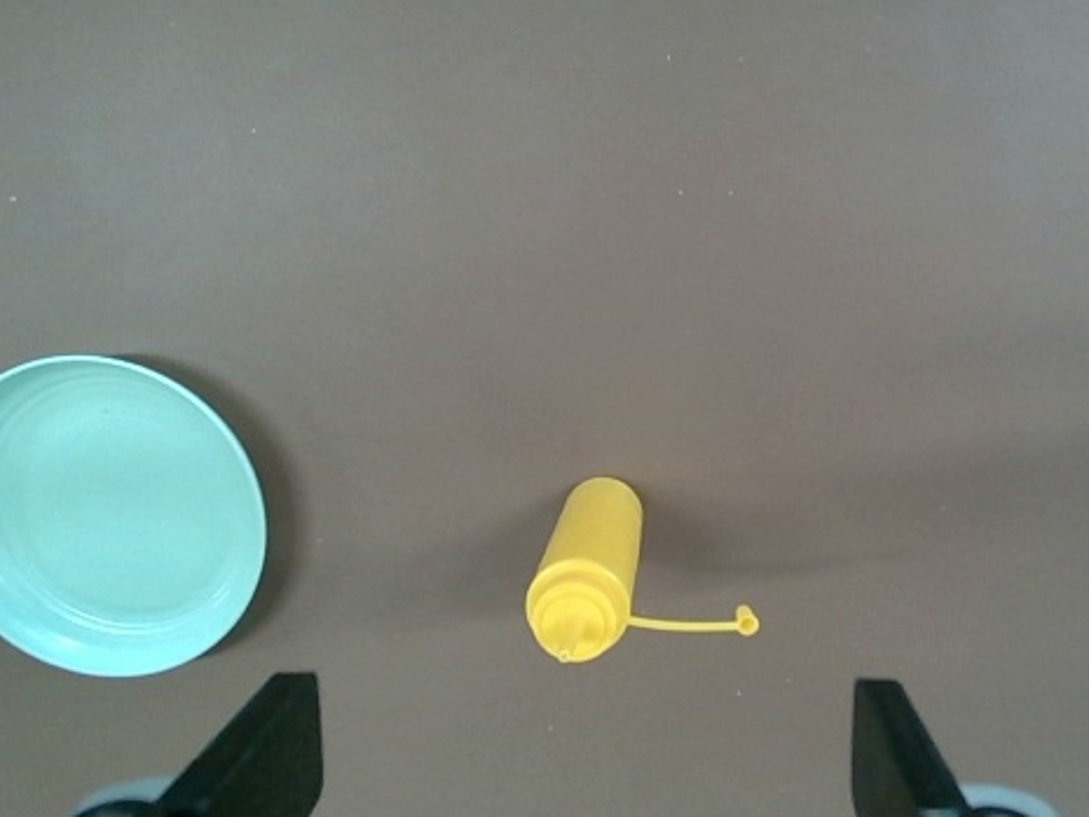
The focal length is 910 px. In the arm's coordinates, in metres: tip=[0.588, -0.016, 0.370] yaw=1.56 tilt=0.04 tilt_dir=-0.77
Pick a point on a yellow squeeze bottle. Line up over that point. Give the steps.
Yellow squeeze bottle: pixel (579, 605)
Spot straight below the gripper: (650, 377)
Gap right in the picture ~ -0.029 m
Gap up in the picture ~ -0.080 m
Picture right, in the arm's axes = (cos(yaw), sin(yaw)) = (cos(1.56), sin(1.56)) = (0.011, 1.000)
Picture up, in the arm's axes = (-sin(yaw), cos(yaw)) = (-1.000, 0.011)
Move = gap right * picture right + gap up * picture up = -0.029 * (0.011, 1.000) + (-0.080) * (-1.000, 0.011) = (0.080, -0.030) m
New position = tip + move = (0.588, -0.016) + (0.080, -0.030) = (0.668, -0.046) m
Length of the move = sqrt(0.080**2 + (-0.030)**2) = 0.085 m
Lined up before moving (within 0.02 m)? 0.085 >= 0.02, so no
